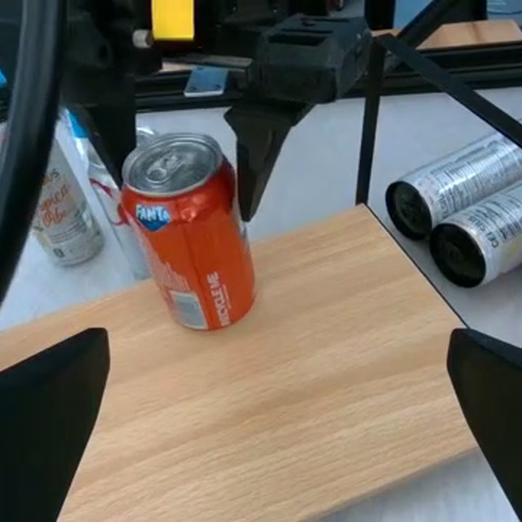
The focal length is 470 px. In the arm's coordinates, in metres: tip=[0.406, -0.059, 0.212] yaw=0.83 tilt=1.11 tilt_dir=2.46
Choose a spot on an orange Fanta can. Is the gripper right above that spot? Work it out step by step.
Orange Fanta can: at (193, 229)
Where the gripper would land: below the image
Offset right in the image ~ -0.038 m
Offset up in the image ~ 0.122 m
Image right, in the arm's axes = (cos(yaw), sin(yaw)) = (cos(0.83), sin(0.83)) = (0.675, 0.738)
Image up, in the arm's axes = (-sin(yaw), cos(yaw)) = (-0.738, 0.675)
Move = offset right * image right + offset up * image up = -0.038 * (0.675, 0.738) + 0.122 * (-0.738, 0.675) = (-0.116, 0.054) m
Target = tip + move = (0.406, -0.059) + (-0.116, 0.054) = (0.290, -0.005) m
Distance to move = sqrt((-0.116)**2 + 0.054**2) = 0.128 m
Lined up (within 0.02 m)? 0.128 >= 0.02, so no
